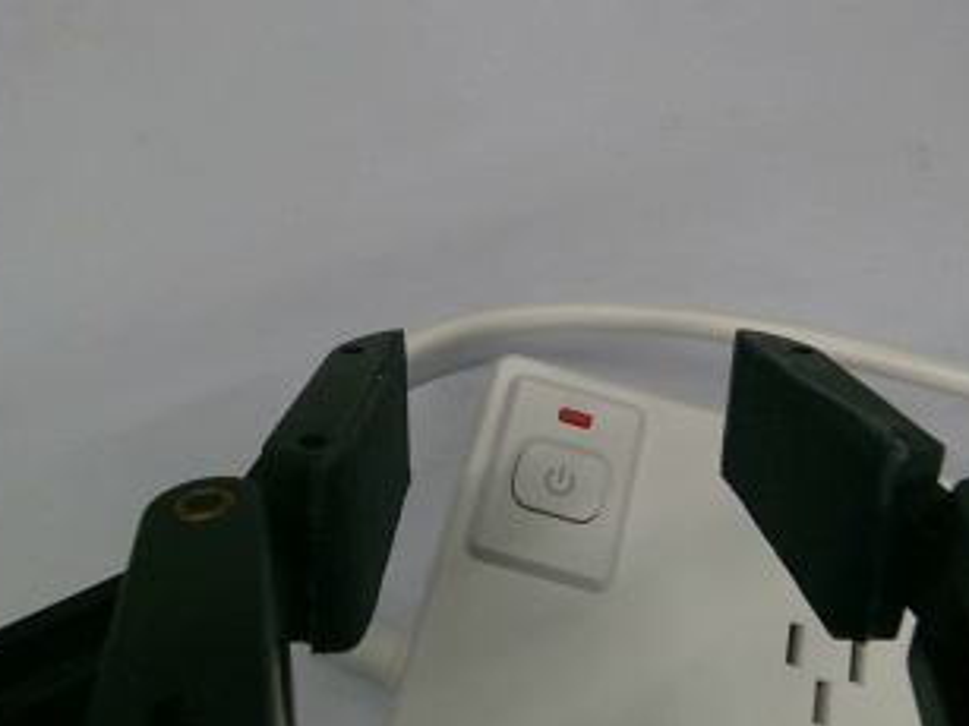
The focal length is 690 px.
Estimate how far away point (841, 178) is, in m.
0.202
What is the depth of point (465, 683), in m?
0.123
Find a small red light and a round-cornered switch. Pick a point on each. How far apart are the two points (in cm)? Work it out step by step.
Small red light: pixel (579, 418), depth ≈ 14.0 cm
Round-cornered switch: pixel (560, 481), depth ≈ 13.5 cm
Difference across the image ≈ 1.3 cm
Depth difference = 14.0 - 13.5 = 0.5 cm
Total distance = sqrt(difference across the image^2 + depth difference^2) = sqrt(1.3^2 + 0.5^2) = 1.4 cm
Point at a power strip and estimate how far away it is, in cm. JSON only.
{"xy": [620, 639], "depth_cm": 12.8}
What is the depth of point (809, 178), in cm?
20.1
